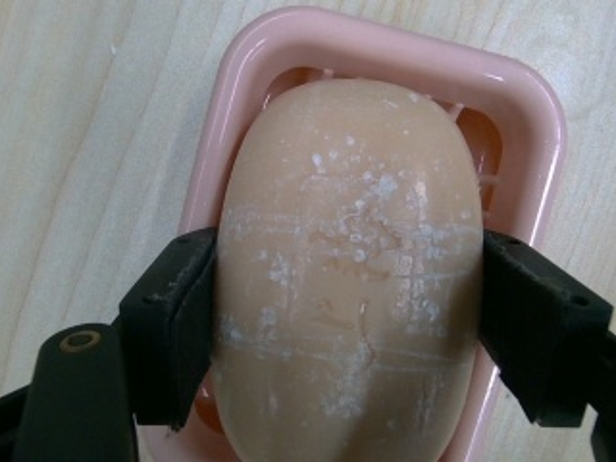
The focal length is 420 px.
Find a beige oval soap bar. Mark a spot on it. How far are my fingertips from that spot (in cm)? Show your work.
Where the fingertips would meet: pixel (341, 259), depth ≈ 11.4 cm
Beige oval soap bar: pixel (349, 274), depth ≈ 7.4 cm
Forward = object depth − fingertip depth = 7.4 − 11.4 = -4.0 cm
Right of the fingertips ≈ -0.2 cm
Down from the fingertips ≈ 0.0 cm
Distance = √(forward² + right² + down²) = √((-4.0)² + (-0.2)² + 0.0²) = 4.0 cm
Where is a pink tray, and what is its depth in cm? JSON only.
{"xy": [301, 45], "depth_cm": 9.9}
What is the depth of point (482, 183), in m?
0.111
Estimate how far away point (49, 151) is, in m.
0.129
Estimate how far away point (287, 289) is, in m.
0.075
